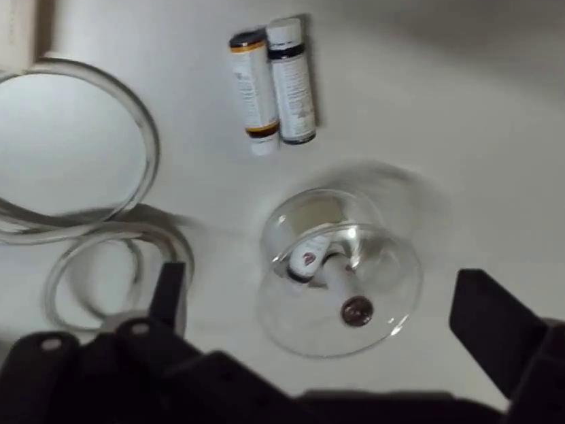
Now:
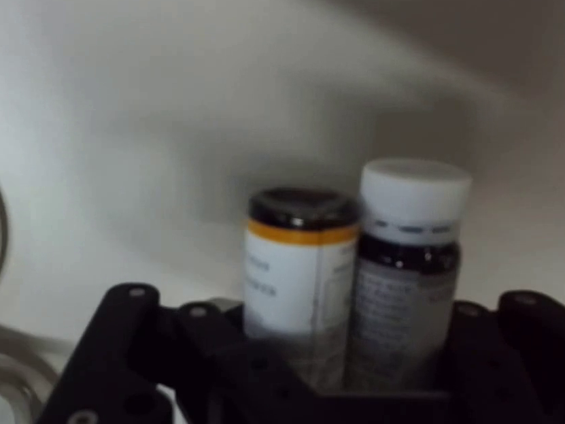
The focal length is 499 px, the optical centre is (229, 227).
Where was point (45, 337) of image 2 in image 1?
[179, 215]
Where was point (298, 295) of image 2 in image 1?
moved
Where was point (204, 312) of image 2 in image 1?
on the gripper
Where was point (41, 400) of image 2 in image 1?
[177, 252]
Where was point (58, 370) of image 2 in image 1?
[185, 235]
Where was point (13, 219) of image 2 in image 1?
[163, 144]
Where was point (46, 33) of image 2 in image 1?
[182, 35]
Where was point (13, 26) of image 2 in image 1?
[165, 33]
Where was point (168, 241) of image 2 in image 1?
[252, 156]
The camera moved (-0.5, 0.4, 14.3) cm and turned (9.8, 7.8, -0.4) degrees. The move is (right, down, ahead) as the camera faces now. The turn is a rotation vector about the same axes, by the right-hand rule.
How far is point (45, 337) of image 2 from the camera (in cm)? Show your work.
In image 1: (179, 215)
Lens distortion: small
Without the rotation = (179, 215) rotated by (-9.8, -7.8, 0.4) degrees = (108, 301)
Shift in x = 108 − 45 = 63 px
Pixels from centre = 108 − 229 = -121 px
Depth = (focal length × move right − pixels from centre × move ahead) ÷ shift = (499 × (-0.5) − (-121) × 14.3) ÷ 63 = (-249.5 − (-1730.3)) ÷ 63 = 1480.8 ÷ 63 = 23.5 cm
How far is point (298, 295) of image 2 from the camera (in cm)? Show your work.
In image 1: it moved, so can't triangulate
Estimated depth ≈ 11.1 cm
